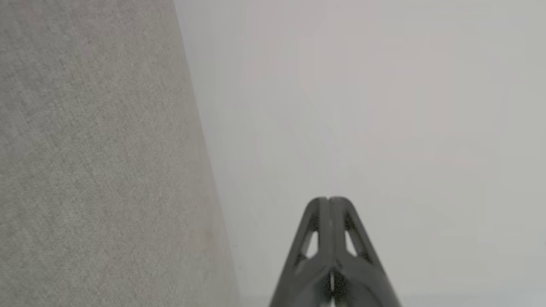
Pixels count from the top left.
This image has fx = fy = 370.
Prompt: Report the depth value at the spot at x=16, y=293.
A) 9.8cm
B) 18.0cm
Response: B) 18.0cm

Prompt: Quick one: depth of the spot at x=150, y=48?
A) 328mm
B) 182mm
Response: A) 328mm

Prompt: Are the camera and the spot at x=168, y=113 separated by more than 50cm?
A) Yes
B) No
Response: B) No

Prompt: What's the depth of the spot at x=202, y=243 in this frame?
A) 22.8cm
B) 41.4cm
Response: B) 41.4cm

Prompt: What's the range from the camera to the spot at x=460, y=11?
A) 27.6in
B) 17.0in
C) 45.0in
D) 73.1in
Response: B) 17.0in

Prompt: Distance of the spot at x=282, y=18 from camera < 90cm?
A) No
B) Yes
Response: B) Yes

